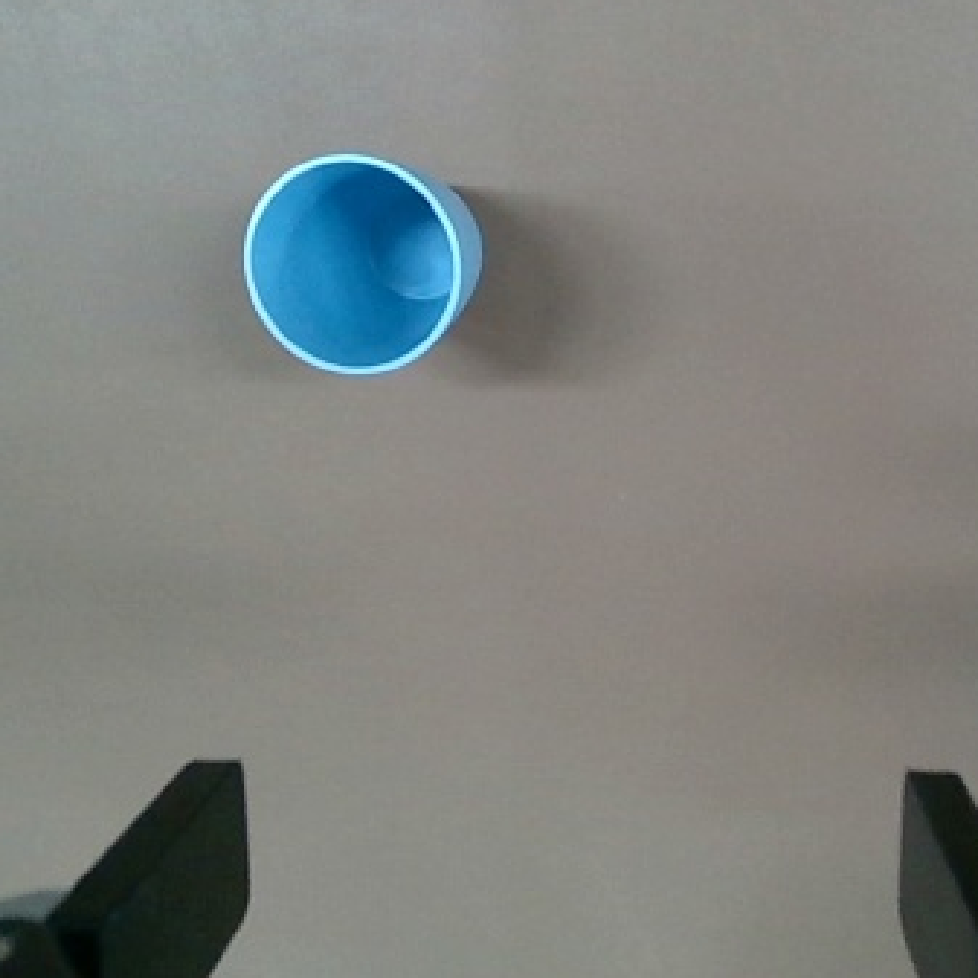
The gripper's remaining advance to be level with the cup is 0.346 m.
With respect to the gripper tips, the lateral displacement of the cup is 0.116 m to the left.
